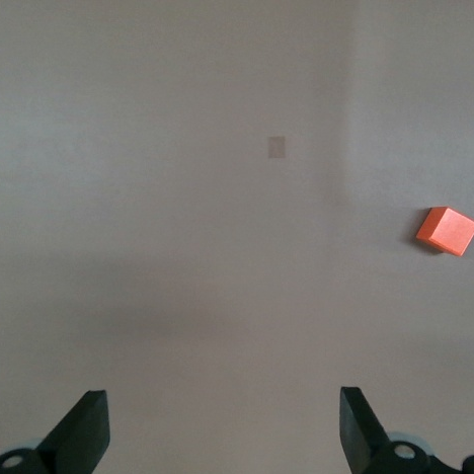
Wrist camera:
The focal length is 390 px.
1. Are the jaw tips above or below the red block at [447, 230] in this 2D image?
The jaw tips appear below the red block at [447, 230] in the 2D image.
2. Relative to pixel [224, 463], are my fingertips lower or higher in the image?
The fingertips are higher in the image.
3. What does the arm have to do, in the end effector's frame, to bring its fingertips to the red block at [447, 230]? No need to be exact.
Go 10 in right, 2 in up and 14 in forward.
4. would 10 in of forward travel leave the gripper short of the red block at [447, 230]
yes
